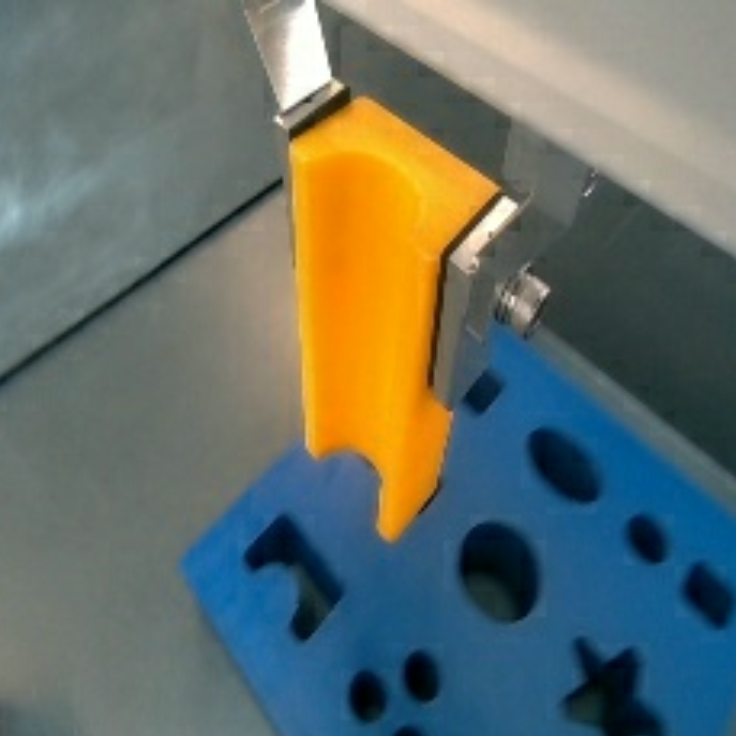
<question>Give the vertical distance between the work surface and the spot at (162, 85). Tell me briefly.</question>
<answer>Relative to the work surface, the height of the spot at (162, 85) is 7.5 cm.</answer>
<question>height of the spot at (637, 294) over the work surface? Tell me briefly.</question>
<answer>Measured up from the work surface, the spot at (637, 294) is at 5.7 cm.</answer>
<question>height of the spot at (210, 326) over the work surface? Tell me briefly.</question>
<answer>Relative to the work surface, the height of the spot at (210, 326) is 0.0 cm.</answer>
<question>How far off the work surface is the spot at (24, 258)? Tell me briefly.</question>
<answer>Relative to the work surface, the height of the spot at (24, 258) is 4.1 cm.</answer>
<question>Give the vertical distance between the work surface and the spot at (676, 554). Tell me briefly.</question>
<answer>Measured up from the work surface, the spot at (676, 554) is at 4.8 cm.</answer>
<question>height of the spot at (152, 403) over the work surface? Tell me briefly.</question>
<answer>Relative to the work surface, the height of the spot at (152, 403) is 0.0 cm.</answer>
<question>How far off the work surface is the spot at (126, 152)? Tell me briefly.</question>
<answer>Relative to the work surface, the height of the spot at (126, 152) is 5.6 cm.</answer>
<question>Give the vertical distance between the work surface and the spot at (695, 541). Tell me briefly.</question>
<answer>The spot at (695, 541) is 4.8 cm above the work surface.</answer>
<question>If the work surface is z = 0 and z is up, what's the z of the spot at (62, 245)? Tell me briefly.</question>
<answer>Relative to the work surface, the height of the spot at (62, 245) is 3.6 cm.</answer>
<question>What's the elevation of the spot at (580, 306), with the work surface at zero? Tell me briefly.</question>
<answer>Measured up from the work surface, the spot at (580, 306) is at 2.9 cm.</answer>
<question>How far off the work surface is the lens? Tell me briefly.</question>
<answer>The lens's height over the work surface is 29.1 cm.</answer>
